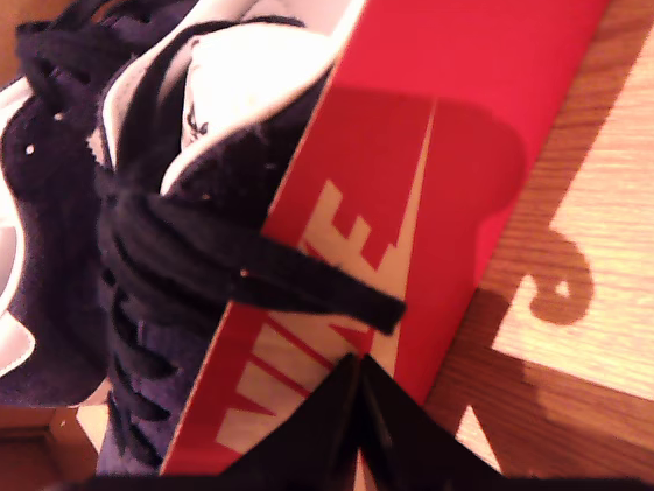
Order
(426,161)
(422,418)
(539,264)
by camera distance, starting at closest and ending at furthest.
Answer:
(422,418)
(426,161)
(539,264)

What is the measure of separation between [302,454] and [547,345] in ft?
0.298

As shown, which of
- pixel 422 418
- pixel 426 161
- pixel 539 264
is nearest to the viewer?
pixel 422 418

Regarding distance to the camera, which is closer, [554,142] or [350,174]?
[350,174]

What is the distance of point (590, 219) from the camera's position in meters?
0.147

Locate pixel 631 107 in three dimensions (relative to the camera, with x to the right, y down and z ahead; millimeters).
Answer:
(86, -39, 147)

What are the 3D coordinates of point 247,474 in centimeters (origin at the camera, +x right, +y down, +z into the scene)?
(-1.2, 3.4, 7.8)

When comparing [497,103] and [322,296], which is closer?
[322,296]

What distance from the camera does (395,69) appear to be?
0.106 m

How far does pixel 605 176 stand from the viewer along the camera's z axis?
147mm

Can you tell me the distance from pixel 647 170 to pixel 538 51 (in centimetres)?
4.4

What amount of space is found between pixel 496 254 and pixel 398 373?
0.050 m

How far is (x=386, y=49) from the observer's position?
0.337 feet

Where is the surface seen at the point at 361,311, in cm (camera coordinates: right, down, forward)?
(0.7, 1.4, 11.2)

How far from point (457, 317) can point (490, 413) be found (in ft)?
0.096

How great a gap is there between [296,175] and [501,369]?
0.093 metres

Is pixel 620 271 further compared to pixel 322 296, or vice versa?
pixel 620 271

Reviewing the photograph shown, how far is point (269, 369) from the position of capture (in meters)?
0.110

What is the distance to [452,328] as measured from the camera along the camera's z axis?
0.529ft

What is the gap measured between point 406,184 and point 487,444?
8.3cm

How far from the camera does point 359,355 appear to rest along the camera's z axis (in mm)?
127

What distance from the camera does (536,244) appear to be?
156 mm

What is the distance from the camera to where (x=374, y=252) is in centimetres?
12.1
